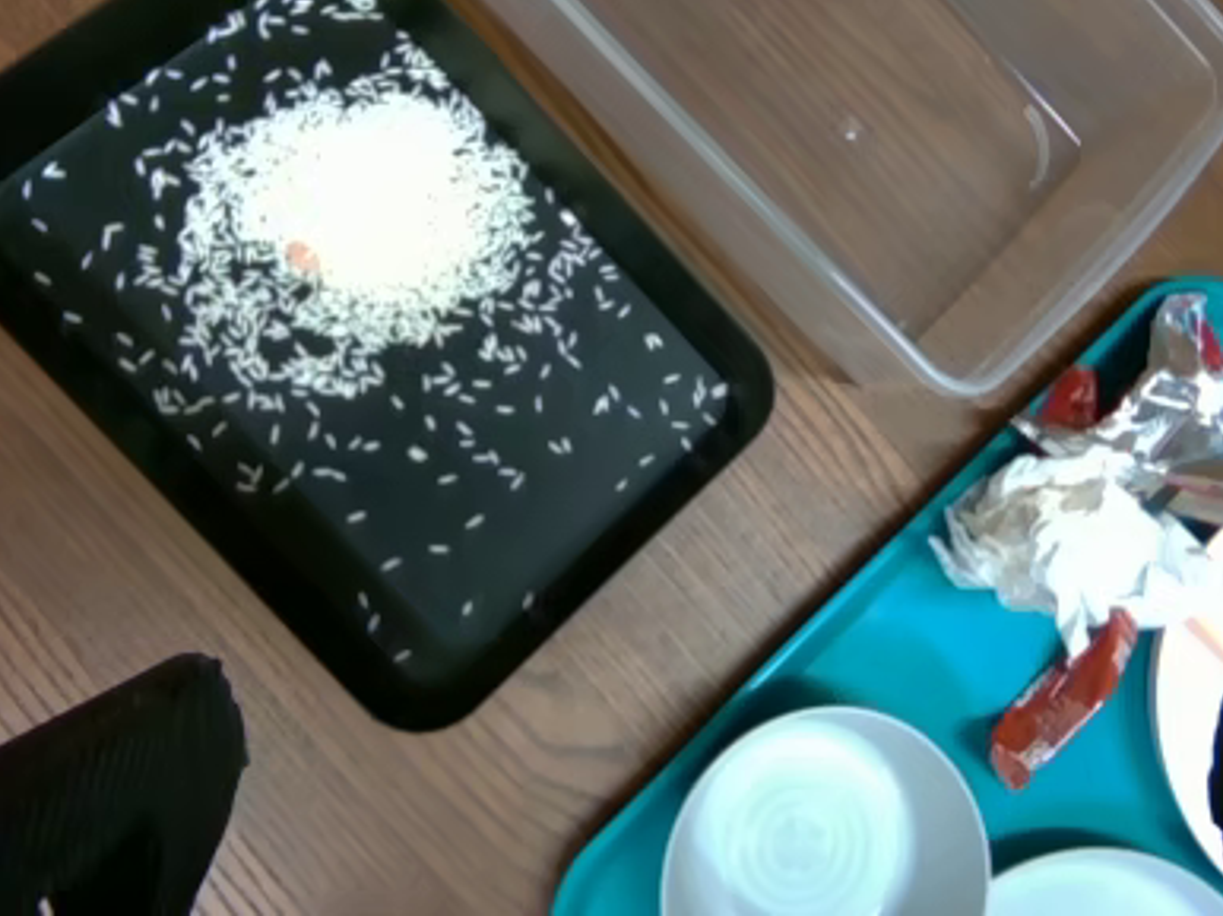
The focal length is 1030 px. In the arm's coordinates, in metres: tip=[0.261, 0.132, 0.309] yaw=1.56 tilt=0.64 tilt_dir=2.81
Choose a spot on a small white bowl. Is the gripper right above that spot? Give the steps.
Small white bowl: pixel (828, 822)
Where the gripper would land: (539, 552)
Gap right in the image ~ 0.115 m
Gap up in the image ~ -0.105 m
Image right, in the arm's axes = (cos(yaw), sin(yaw)) = (cos(1.56), sin(1.56)) = (0.011, 1.000)
Image up, in the arm's axes = (-sin(yaw), cos(yaw)) = (-1.000, 0.011)
Move = gap right * image right + gap up * image up = 0.115 * (0.011, 1.000) + (-0.105) * (-1.000, 0.011) = (0.106, 0.114) m
Goal = tip + move = (0.261, 0.132) + (0.106, 0.114) = (0.367, 0.246) m
Length of the move = sqrt(0.106**2 + 0.114**2) = 0.156 m
Lined up (within 0.02 m)? 0.156 >= 0.02, so no
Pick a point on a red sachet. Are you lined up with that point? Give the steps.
Red sachet: pixel (1075, 689)
Where the gripper would land: (539, 552)
Gap right in the image ~ 0.215 m
Gap up in the image ~ -0.055 m
Image right, in the arm's axes = (cos(yaw), sin(yaw)) = (cos(1.56), sin(1.56)) = (0.011, 1.000)
Image up, in the arm's axes = (-sin(yaw), cos(yaw)) = (-1.000, 0.011)
Move = gap right * image right + gap up * image up = 0.215 * (0.011, 1.000) + (-0.055) * (-1.000, 0.011) = (0.057, 0.214) m
Goal = tip + move = (0.261, 0.132) + (0.057, 0.214) = (0.318, 0.346) m
Length of the move = sqrt(0.057**2 + 0.214**2) = 0.221 m
Lined up (within 0.02 m)? 0.221 >= 0.02, so no
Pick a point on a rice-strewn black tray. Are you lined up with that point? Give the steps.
Rice-strewn black tray: pixel (426, 505)
Where the gripper would land: (539, 552)
Gap right in the image ~ -0.043 m
Gap up in the image ~ 0.019 m
Image right, in the arm's axes = (cos(yaw), sin(yaw)) = (cos(1.56), sin(1.56)) = (0.011, 1.000)
Image up, in the arm's axes = (-sin(yaw), cos(yaw)) = (-1.000, 0.011)
Move = gap right * image right + gap up * image up = -0.043 * (0.011, 1.000) + 0.019 * (-1.000, 0.011) = (-0.019, -0.043) m
Goal = tip + move = (0.261, 0.132) + (-0.019, -0.043) = (0.242, 0.089) m
Length of the move = sqrt((-0.019)**2 + (-0.043)**2) = 0.047 m
Lined up (within 0.02 m)? 0.047 >= 0.02, so no
